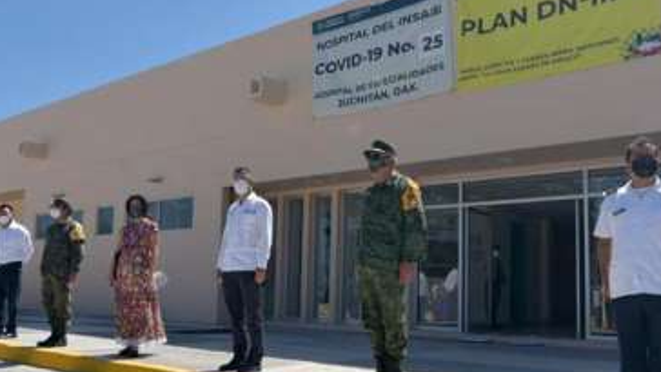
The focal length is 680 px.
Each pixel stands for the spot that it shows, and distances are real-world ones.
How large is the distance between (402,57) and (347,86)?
111 centimetres

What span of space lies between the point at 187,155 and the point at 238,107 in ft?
5.46

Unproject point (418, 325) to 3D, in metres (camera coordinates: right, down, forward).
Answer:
(1.51, 2.42, 11.70)

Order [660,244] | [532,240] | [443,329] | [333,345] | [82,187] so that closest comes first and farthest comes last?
[660,244], [333,345], [443,329], [532,240], [82,187]

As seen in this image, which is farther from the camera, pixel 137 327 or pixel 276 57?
pixel 276 57

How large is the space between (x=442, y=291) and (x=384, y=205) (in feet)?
23.0

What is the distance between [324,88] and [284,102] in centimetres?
94

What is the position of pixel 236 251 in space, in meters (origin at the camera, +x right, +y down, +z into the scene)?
(-0.81, 0.57, 5.87)

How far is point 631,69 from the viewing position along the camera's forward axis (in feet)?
28.2

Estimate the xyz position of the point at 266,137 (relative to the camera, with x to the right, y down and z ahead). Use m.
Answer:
(-1.20, -0.90, 12.66)

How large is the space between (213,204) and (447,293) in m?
4.82

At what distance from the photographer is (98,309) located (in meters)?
15.4

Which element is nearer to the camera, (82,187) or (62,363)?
(62,363)

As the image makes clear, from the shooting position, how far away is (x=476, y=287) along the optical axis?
11.6m

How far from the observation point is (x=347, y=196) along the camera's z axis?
1287 cm

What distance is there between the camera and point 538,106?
9.33m

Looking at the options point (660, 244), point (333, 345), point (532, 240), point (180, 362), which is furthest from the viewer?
point (532, 240)

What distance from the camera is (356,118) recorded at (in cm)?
1131

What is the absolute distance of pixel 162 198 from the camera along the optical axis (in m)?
14.5

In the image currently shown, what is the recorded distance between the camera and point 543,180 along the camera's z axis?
10.5 metres

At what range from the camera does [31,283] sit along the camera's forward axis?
58.3ft

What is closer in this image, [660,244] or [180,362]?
[660,244]

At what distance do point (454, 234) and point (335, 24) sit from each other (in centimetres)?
412
